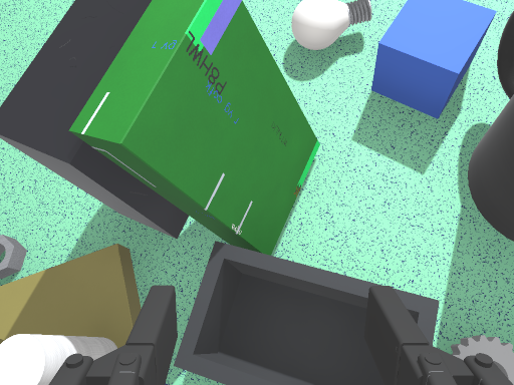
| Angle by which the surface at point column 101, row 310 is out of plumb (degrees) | 90 |
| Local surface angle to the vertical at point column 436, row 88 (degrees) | 0 |
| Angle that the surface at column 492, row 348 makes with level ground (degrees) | 0 |
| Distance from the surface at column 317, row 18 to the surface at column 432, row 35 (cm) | 8 |
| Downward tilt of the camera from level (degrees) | 67 |
